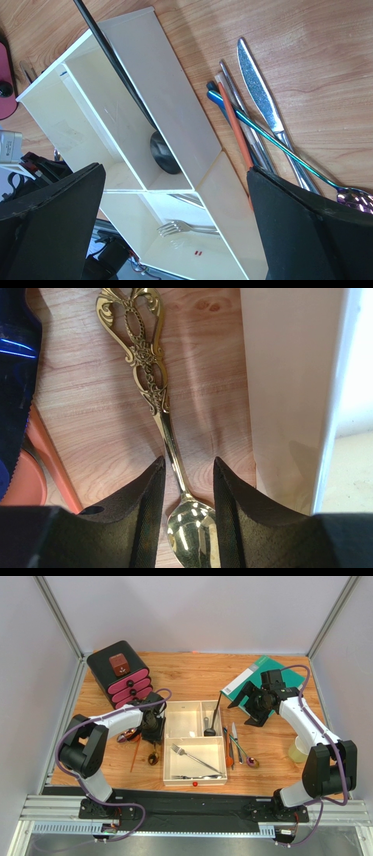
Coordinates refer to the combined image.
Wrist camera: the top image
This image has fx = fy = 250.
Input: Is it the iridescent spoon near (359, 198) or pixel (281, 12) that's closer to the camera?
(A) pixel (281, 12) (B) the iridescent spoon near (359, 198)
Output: A
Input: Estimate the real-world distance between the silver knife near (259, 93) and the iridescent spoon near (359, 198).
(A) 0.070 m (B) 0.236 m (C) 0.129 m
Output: C
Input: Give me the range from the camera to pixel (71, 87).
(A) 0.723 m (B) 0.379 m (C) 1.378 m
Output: B
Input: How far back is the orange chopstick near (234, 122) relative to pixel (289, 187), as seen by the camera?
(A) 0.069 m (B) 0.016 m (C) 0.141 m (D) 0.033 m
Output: C
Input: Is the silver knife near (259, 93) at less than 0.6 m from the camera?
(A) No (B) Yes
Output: B
